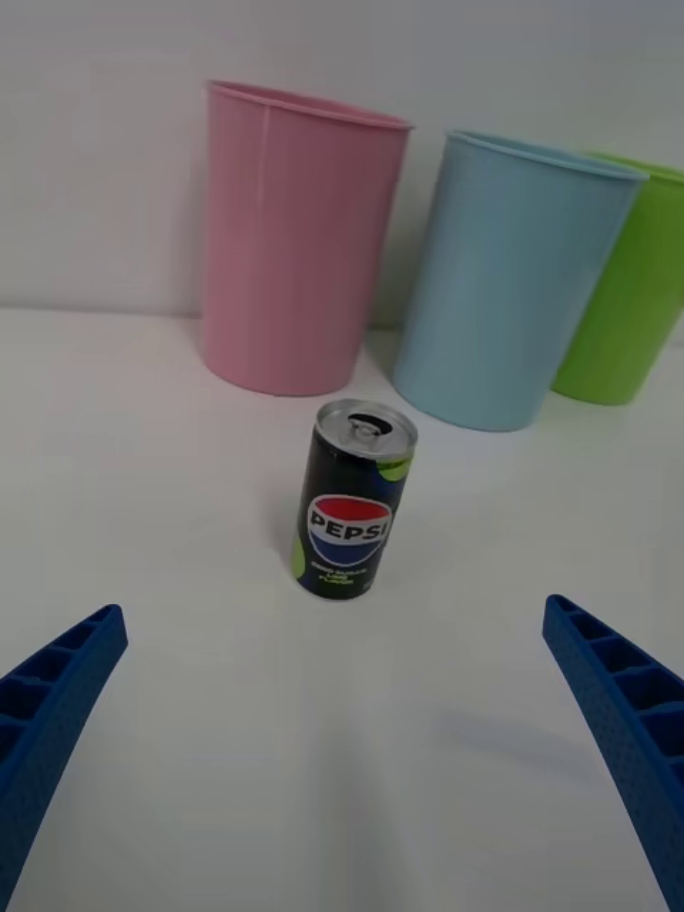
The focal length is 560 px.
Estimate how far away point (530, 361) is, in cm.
47.5
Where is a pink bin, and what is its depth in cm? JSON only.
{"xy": [292, 240], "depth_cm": 42.5}
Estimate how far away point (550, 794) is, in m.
0.24
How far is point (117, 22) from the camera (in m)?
0.45
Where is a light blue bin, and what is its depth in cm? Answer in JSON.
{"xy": [505, 280], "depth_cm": 43.6}
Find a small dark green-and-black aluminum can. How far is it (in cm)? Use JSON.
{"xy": [355, 519], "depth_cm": 28.2}
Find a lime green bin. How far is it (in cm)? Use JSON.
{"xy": [629, 285], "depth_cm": 53.0}
